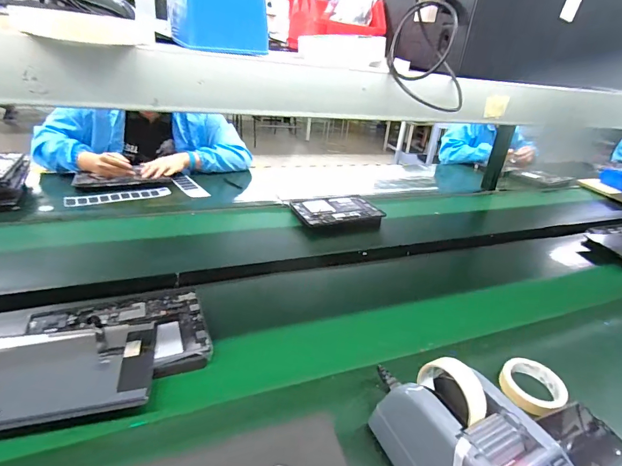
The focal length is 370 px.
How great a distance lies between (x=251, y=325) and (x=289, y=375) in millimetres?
201

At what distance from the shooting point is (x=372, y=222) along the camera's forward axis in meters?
1.10

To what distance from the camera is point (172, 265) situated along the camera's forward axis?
1.18m

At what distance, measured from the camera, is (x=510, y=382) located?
0.59m

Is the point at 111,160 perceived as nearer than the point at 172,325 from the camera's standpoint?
No

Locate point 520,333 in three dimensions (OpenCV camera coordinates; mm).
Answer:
(424, 203, 721)

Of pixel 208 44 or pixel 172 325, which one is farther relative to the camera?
pixel 172 325

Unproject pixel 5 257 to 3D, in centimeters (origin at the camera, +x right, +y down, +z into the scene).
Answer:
(-69.8, 5.7, 88.5)

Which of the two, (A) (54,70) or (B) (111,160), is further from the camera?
(B) (111,160)

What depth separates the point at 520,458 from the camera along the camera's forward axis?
1.208 ft

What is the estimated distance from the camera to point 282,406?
23.14 inches

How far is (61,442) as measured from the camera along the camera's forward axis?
0.49m

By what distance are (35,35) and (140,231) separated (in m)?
0.84

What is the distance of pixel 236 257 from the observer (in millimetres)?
1236

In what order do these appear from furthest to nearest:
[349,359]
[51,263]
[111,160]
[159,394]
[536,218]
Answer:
[536,218] → [111,160] → [51,263] → [349,359] → [159,394]

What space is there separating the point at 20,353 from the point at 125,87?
445 millimetres

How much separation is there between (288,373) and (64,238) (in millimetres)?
735

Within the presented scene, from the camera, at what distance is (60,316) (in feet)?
2.08

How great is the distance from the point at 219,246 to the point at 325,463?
36.39 inches

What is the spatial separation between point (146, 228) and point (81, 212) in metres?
0.17

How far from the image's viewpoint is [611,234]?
1142mm

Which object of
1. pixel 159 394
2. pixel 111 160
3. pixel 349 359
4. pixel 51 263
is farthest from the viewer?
pixel 111 160

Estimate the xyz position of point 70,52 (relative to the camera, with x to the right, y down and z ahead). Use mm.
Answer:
(-176, -132, 281)
